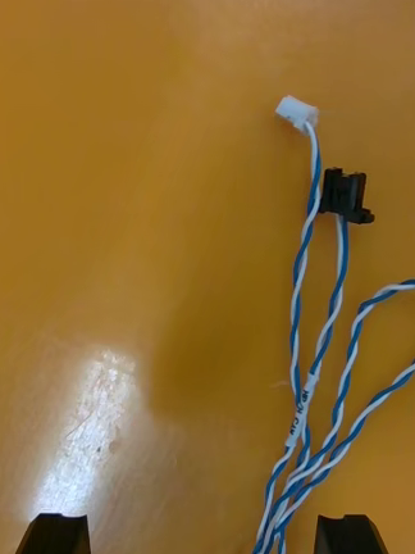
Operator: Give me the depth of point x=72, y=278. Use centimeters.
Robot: 13.1
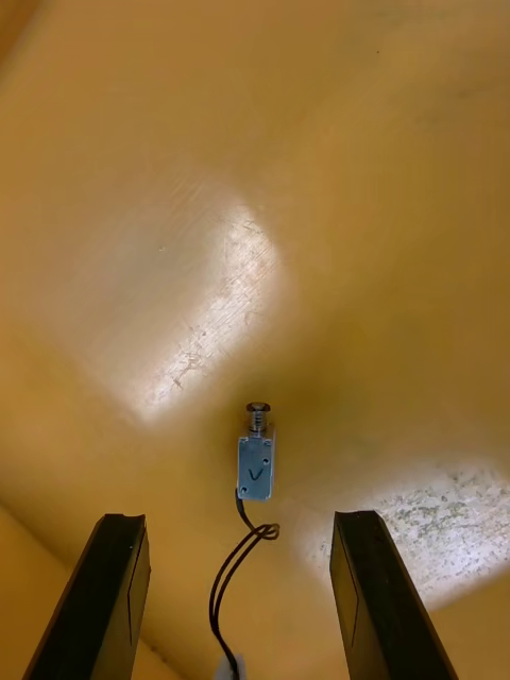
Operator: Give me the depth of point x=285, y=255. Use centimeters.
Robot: 11.8
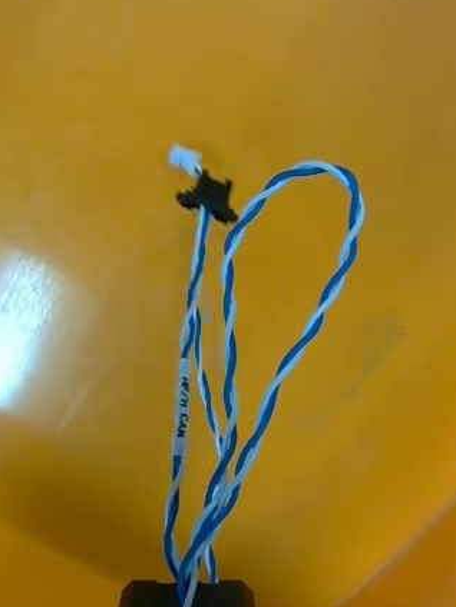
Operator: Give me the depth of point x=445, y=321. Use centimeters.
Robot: 18.0
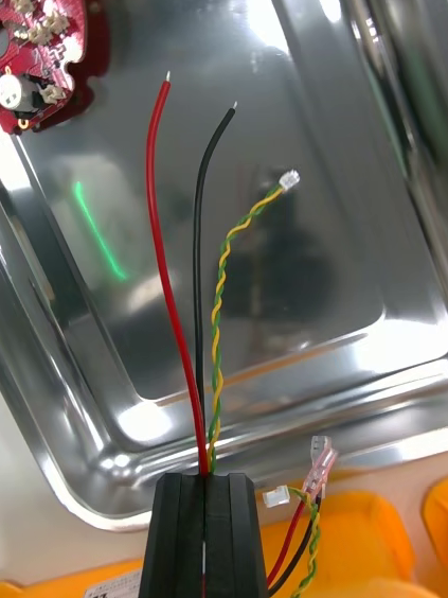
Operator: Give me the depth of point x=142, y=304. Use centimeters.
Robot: 22.8
